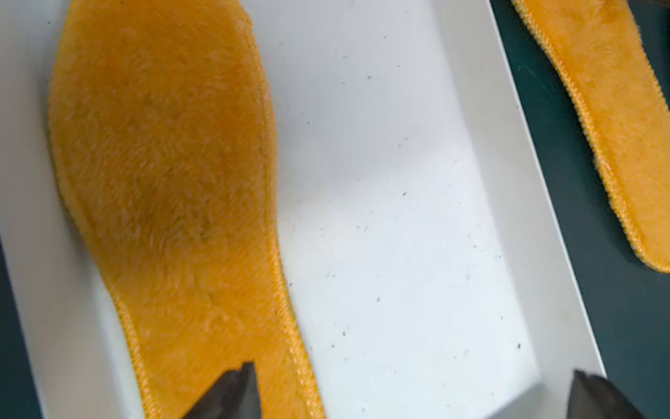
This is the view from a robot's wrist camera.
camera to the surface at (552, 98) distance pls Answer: About 0.232 m.
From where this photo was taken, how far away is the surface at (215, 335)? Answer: About 0.201 m.
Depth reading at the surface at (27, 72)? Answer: About 0.197 m.
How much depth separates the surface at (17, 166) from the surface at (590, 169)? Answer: About 0.052 m.
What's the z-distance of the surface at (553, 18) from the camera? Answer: About 0.225 m.
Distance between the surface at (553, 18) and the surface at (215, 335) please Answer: About 0.206 m.
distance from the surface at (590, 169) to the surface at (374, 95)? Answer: About 0.119 m.
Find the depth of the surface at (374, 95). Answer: About 0.219 m.
